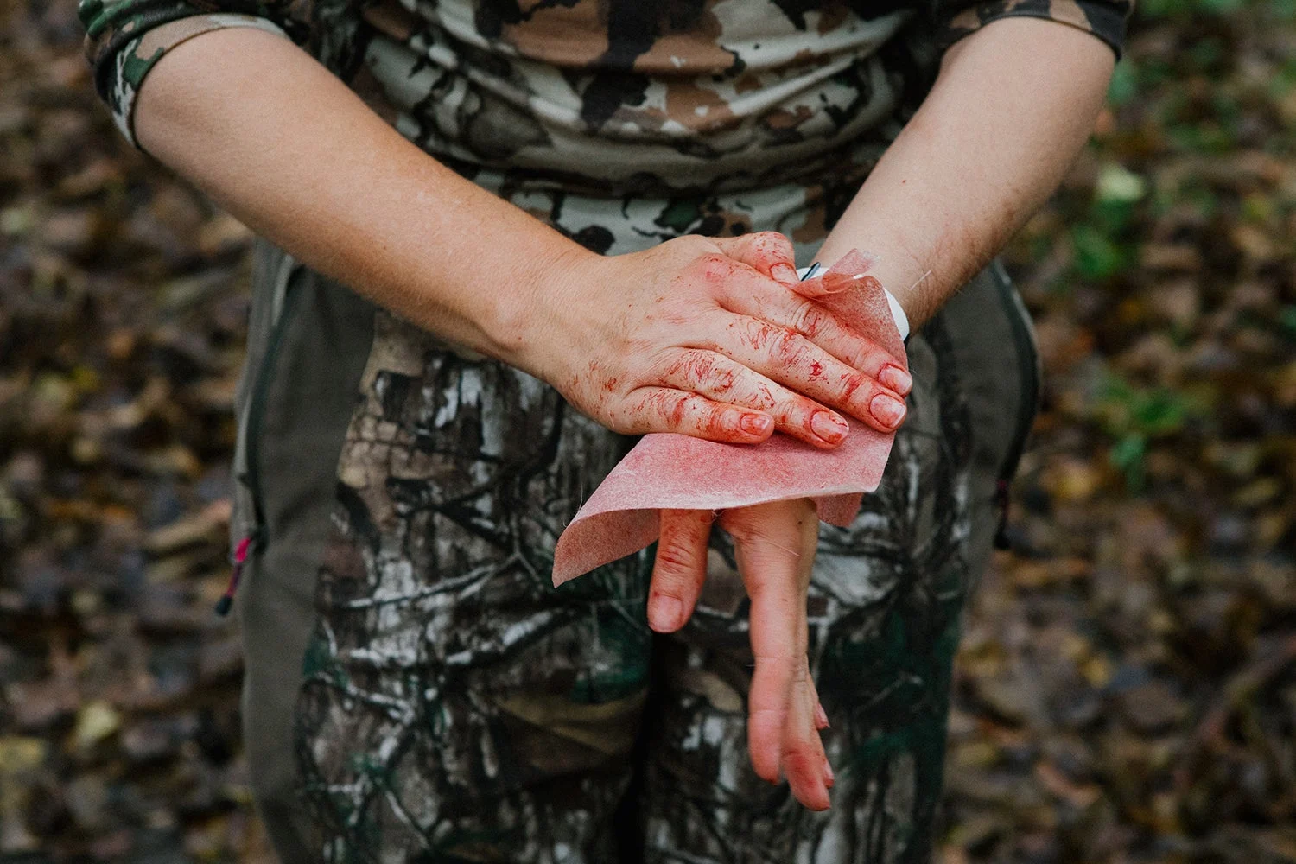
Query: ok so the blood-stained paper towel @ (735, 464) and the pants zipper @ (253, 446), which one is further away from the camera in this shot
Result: pants zipper
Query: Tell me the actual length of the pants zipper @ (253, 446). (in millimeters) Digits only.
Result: 187
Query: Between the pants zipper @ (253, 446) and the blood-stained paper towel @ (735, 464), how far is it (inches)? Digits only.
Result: 11.7
